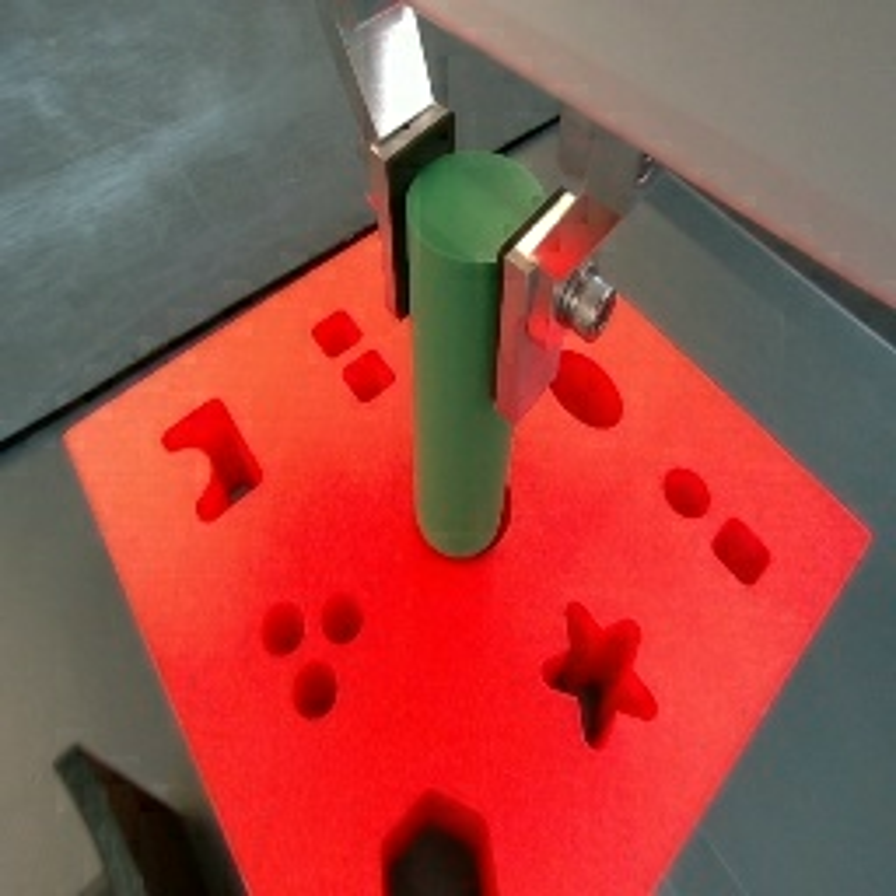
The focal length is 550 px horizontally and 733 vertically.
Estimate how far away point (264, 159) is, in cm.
31.7
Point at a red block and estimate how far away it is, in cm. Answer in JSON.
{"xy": [568, 701], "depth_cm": 17.4}
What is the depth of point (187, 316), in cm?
29.8
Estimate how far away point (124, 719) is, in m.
0.214
